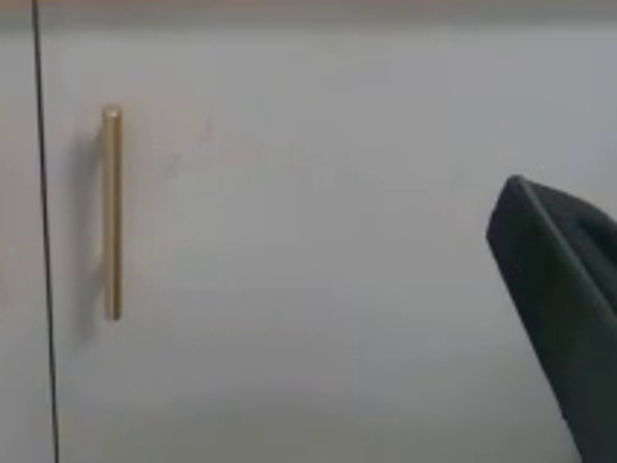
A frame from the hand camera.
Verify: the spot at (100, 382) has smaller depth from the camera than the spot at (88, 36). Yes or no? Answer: No
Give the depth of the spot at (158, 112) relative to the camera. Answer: 49.4 centimetres
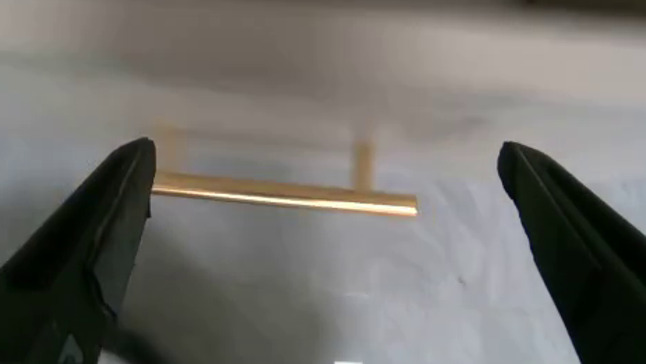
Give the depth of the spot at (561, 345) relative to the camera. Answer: 62.6 centimetres
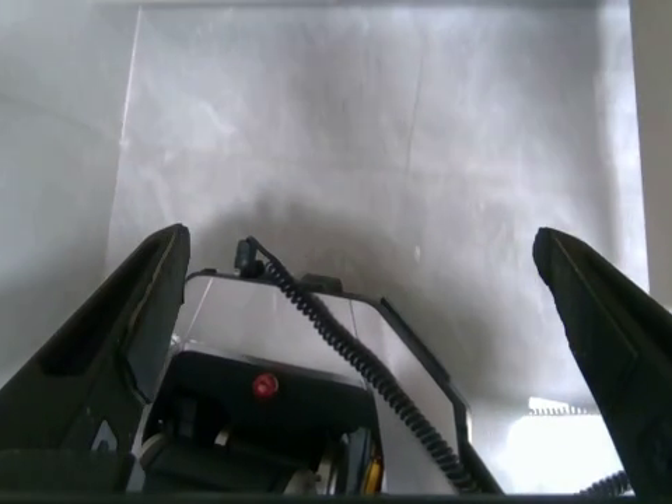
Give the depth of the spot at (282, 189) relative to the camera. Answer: 76.5 centimetres
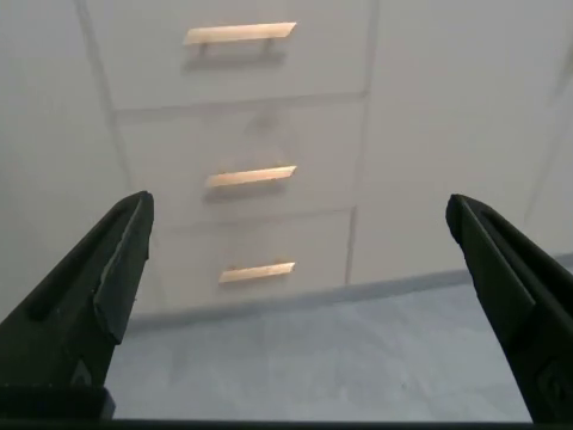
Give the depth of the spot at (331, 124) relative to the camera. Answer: 63.8 centimetres
